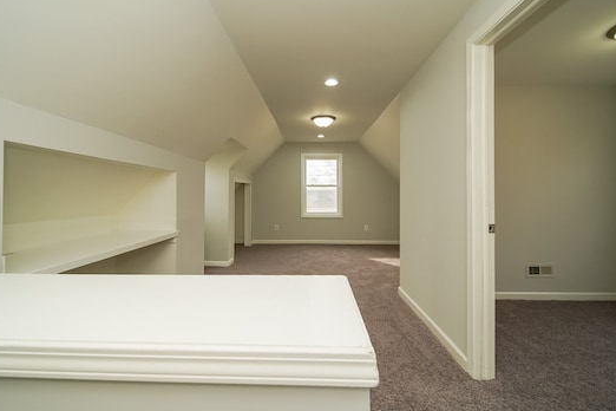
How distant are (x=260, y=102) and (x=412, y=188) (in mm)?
1955

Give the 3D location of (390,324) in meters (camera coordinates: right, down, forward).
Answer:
(0.68, 0.98, 2.47)

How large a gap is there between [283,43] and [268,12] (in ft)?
1.17

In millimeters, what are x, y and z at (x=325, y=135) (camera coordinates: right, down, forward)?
(336, -1399, 5603)

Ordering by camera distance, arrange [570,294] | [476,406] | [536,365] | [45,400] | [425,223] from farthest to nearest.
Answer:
[570,294] > [425,223] > [536,365] > [476,406] > [45,400]

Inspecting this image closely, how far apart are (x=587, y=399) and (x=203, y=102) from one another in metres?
3.06

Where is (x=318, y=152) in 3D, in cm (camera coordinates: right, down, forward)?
(23, -123, 658)

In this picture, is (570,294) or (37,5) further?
(570,294)

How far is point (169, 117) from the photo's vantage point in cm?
214

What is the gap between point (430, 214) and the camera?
2.35 metres

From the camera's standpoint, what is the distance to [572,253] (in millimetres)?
2989

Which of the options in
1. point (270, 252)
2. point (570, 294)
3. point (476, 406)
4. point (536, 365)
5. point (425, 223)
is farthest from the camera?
point (270, 252)

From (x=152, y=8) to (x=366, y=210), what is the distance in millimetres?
5824

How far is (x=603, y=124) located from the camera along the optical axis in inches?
114

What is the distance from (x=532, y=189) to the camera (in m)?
2.97

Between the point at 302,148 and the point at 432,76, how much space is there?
451cm

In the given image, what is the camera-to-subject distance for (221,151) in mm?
4518

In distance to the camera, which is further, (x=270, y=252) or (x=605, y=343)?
(x=270, y=252)

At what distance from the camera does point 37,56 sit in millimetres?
1073

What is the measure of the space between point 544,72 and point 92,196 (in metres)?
4.08

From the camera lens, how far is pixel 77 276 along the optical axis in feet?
2.51

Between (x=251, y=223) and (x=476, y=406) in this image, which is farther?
(x=251, y=223)

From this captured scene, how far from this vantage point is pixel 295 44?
6.62 feet
